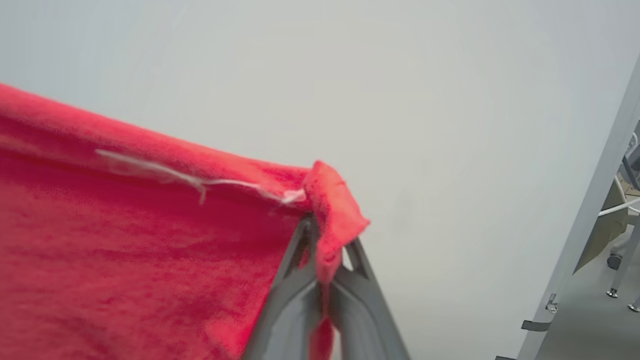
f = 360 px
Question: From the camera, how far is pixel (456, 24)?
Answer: It's about 48.2 cm away.

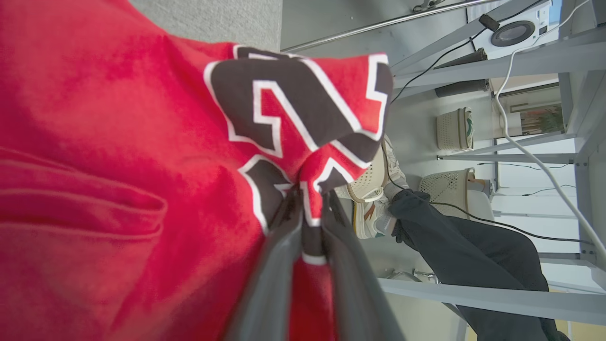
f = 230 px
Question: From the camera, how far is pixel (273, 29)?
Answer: It's about 20.3 cm away.

